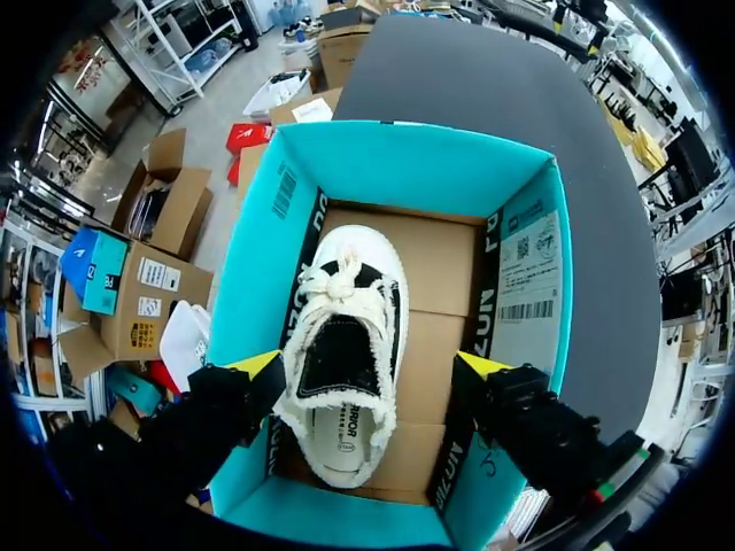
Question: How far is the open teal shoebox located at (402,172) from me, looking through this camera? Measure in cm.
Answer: ~20.1 centimeters

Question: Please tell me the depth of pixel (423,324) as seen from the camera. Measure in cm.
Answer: ~25.8 centimeters

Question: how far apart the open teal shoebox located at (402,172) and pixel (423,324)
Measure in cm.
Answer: ~15.9 centimeters

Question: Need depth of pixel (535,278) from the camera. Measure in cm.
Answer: ~15.2 centimeters

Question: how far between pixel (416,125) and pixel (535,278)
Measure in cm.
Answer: ~14.1 centimeters

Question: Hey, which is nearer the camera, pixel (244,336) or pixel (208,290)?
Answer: pixel (244,336)

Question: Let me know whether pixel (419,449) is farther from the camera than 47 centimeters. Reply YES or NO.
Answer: NO

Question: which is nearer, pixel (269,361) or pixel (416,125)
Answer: pixel (269,361)

